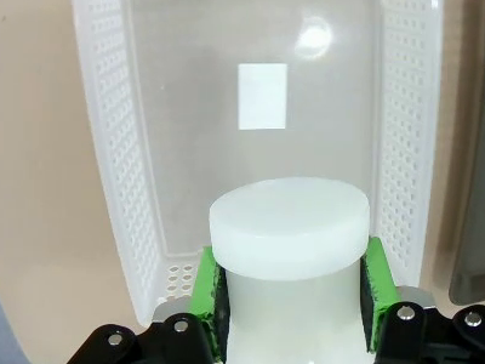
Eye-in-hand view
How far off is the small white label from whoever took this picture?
About 32.3 cm.

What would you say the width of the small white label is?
About 3.6 cm.

